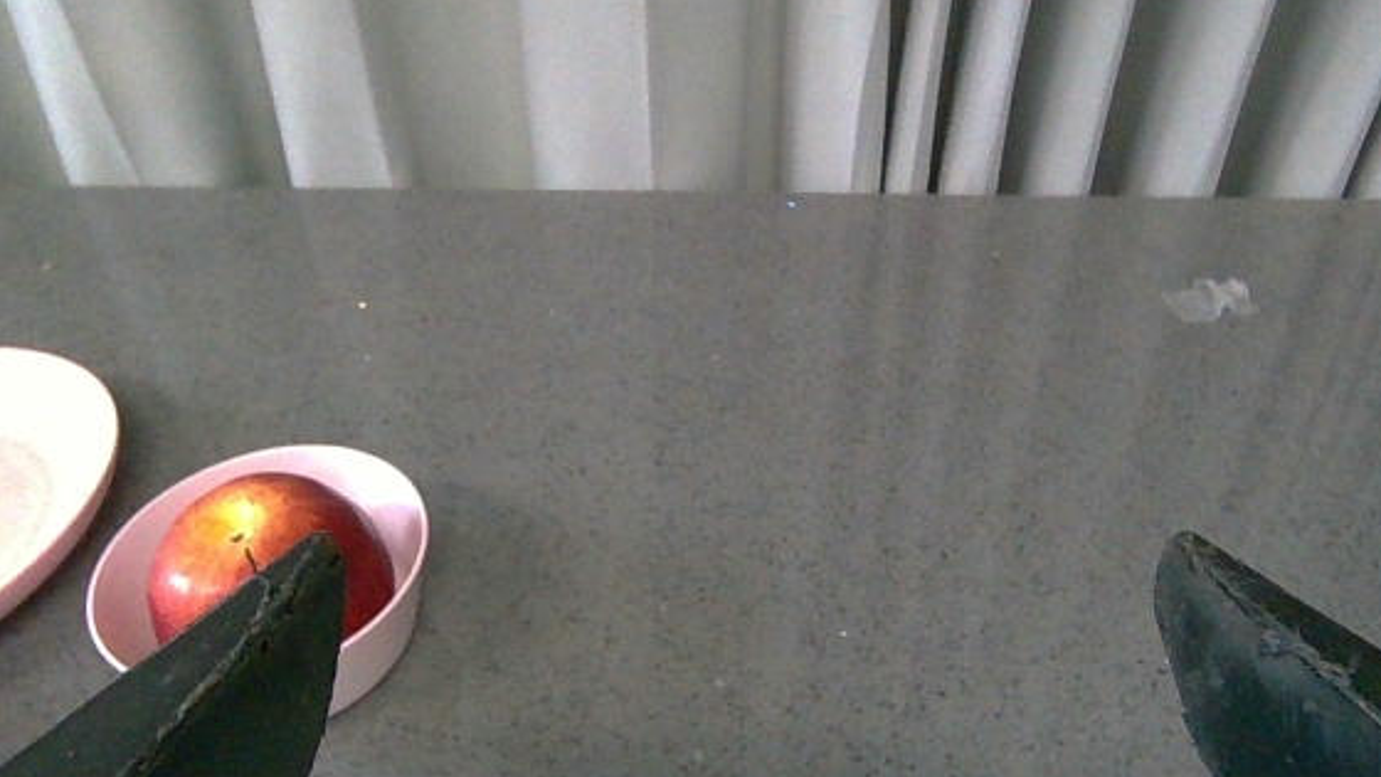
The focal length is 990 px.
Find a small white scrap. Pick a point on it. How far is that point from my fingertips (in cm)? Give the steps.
Where the fingertips would meet: at (746, 560), depth ≈ 10.0 cm
Small white scrap: at (1197, 304), depth ≈ 58.5 cm
Forward = object depth − fingertip depth = 58.5 − 10.0 = 48.5 cm
Right of the fingertips ≈ 30.9 cm
Down from the fingertips ≈ -4.4 cm
Distance = √(forward² + right² + down²) = √(48.5² + 30.9² + (-4.4)²) = 57.7 cm
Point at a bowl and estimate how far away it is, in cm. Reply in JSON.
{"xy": [376, 487], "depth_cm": 41.5}
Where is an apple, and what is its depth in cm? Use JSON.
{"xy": [237, 526], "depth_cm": 32.4}
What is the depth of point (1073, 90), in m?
0.657
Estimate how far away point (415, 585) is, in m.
0.357
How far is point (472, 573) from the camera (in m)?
0.405
